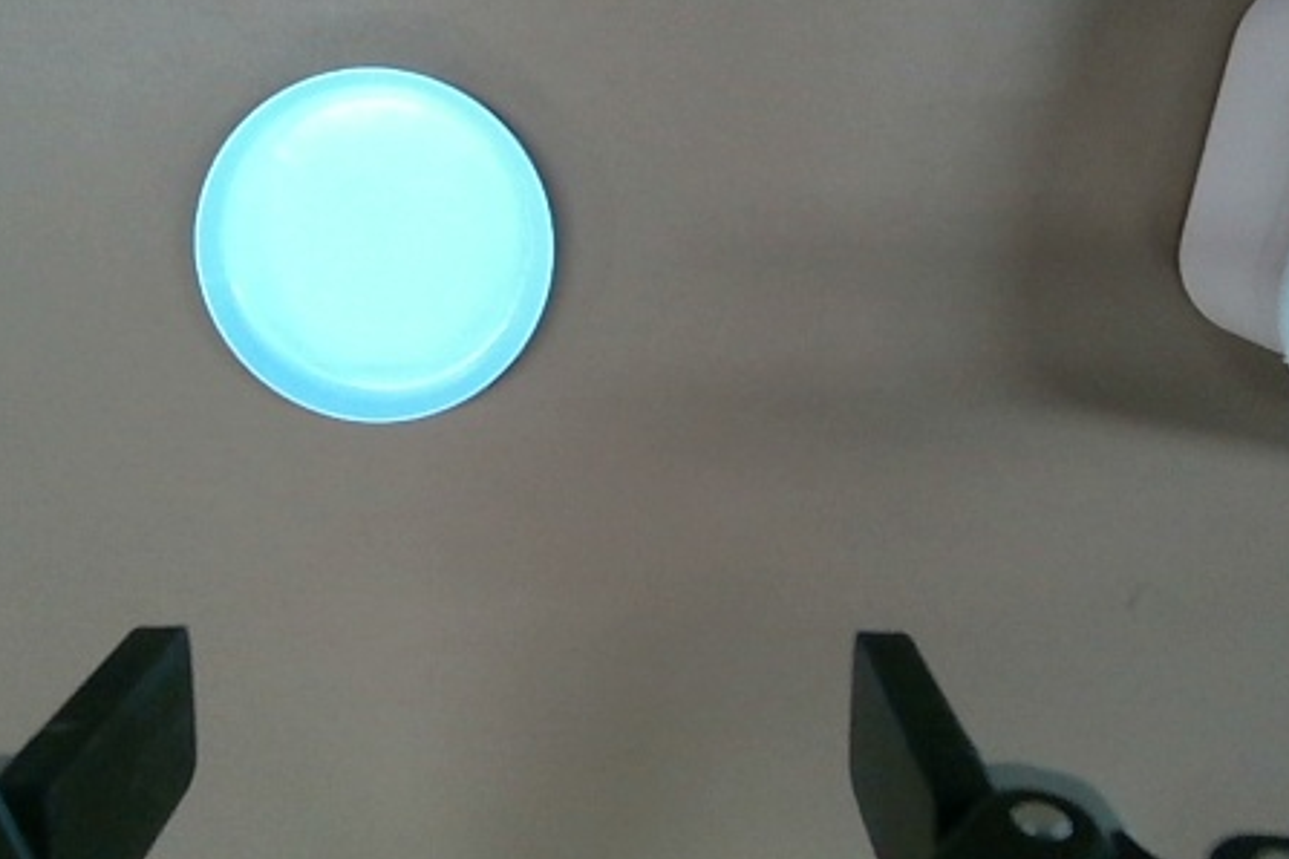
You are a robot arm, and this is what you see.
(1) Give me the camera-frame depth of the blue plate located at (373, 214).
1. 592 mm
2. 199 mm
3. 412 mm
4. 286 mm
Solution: 1
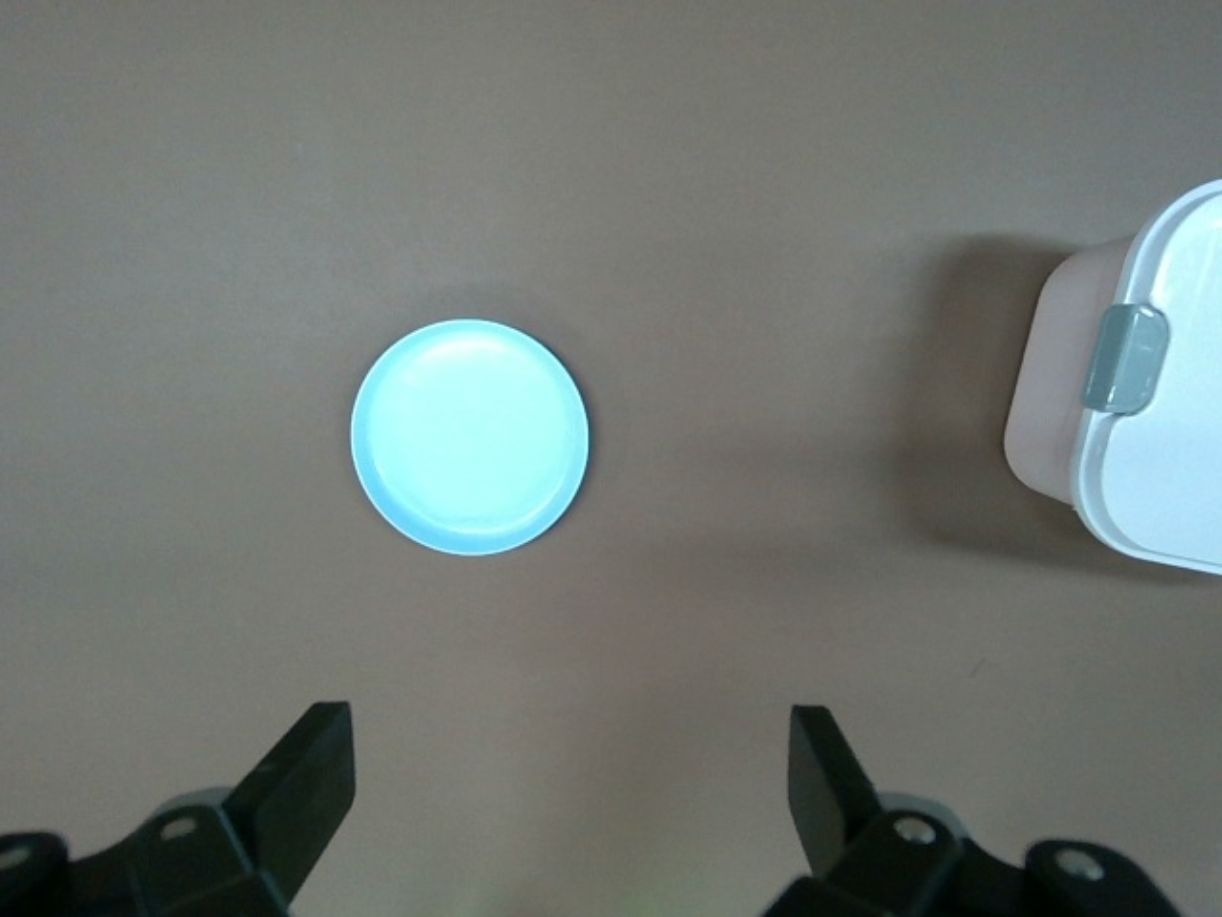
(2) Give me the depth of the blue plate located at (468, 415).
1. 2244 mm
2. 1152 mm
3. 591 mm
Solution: 3
